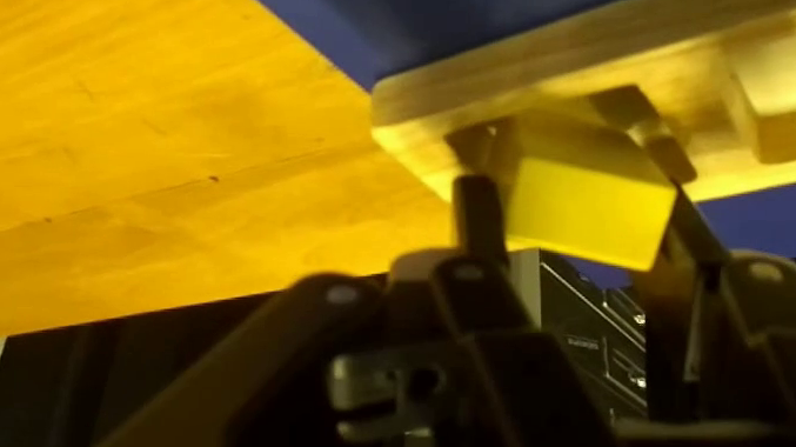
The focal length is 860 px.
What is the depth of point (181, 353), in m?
0.775
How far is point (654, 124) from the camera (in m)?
0.163
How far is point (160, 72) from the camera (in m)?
0.400
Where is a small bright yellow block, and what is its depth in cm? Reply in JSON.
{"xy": [589, 194], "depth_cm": 15.4}
